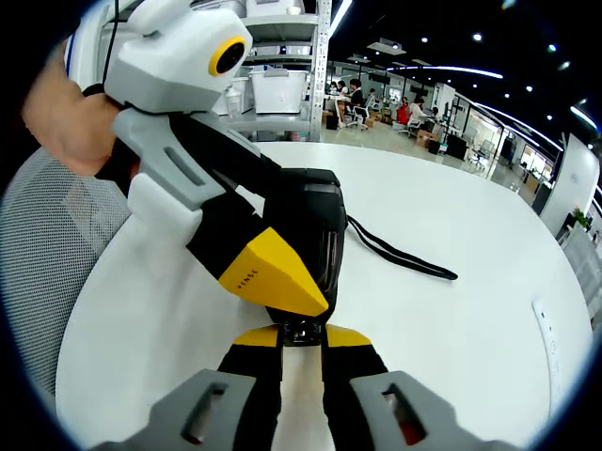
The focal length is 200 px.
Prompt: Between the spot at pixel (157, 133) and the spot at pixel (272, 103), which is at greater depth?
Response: The spot at pixel (272, 103)

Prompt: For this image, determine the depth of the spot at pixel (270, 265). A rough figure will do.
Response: 7cm

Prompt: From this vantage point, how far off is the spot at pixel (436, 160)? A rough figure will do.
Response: 303cm

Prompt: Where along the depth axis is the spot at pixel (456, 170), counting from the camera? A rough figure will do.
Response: 44cm

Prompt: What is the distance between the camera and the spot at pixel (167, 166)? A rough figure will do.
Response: 6cm

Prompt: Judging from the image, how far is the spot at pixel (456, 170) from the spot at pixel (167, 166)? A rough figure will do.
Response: 64cm

